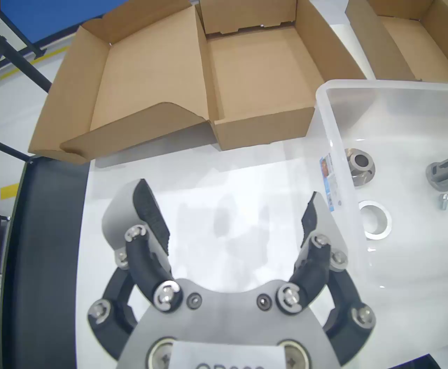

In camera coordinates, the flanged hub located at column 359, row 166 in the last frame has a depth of 9 inches.
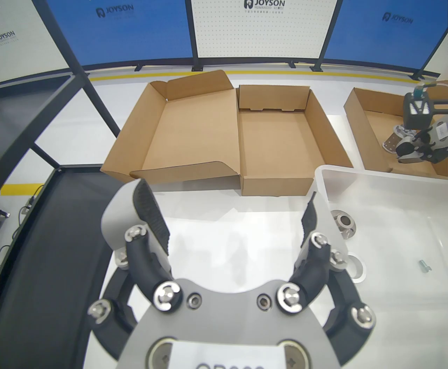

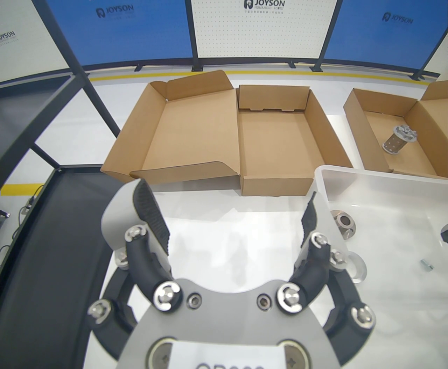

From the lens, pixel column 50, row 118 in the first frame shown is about 9 inches away.
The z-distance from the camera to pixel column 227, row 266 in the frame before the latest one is 11 inches.
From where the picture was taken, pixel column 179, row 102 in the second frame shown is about 18 inches away.
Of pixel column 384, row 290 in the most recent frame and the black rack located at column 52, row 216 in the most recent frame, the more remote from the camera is the black rack located at column 52, row 216 in the most recent frame.
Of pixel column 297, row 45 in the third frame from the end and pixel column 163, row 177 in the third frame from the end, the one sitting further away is pixel column 297, row 45 in the third frame from the end.
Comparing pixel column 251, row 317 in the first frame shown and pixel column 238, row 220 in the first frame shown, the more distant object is pixel column 238, row 220 in the first frame shown.
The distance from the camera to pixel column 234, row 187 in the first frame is 10 inches.
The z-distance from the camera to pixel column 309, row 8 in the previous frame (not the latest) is 52 inches.
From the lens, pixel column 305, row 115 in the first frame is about 9 inches away.
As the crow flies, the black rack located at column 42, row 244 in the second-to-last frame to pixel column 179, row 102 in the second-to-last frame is 24 inches.
